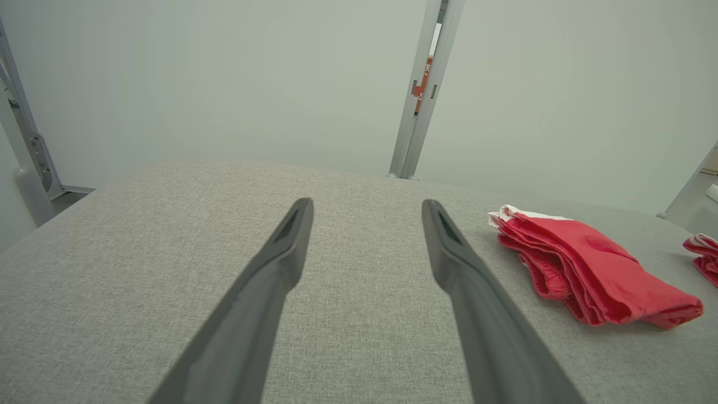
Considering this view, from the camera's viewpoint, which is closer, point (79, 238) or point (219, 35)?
point (79, 238)

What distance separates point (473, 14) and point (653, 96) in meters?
0.586

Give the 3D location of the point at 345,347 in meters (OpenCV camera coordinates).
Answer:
(-0.010, 0.116, 0.206)

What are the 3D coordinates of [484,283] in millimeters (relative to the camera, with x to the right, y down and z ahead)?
(32, 23, 69)

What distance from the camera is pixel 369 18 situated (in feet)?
2.022

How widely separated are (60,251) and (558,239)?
1.588 ft

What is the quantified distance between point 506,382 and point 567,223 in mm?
348

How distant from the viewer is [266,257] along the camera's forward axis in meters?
0.077

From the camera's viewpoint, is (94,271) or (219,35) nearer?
(94,271)

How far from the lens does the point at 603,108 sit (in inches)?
29.02

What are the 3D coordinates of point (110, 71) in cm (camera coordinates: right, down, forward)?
(-61.3, -30.1, 64.7)

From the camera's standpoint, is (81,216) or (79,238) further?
(81,216)

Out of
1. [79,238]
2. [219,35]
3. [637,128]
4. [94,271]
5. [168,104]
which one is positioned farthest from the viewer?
[637,128]

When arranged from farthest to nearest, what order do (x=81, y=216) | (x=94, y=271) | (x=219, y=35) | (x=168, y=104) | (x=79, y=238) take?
1. (x=168, y=104)
2. (x=219, y=35)
3. (x=81, y=216)
4. (x=79, y=238)
5. (x=94, y=271)

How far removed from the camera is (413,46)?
64.9cm

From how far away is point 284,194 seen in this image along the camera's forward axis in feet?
1.222

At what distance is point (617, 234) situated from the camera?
42.7 cm

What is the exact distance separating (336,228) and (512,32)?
2.166 feet

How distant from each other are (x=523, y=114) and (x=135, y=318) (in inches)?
34.45

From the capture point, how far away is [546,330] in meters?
0.242

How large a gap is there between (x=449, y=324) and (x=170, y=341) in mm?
216

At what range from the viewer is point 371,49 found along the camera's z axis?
2.125ft

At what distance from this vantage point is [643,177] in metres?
0.855
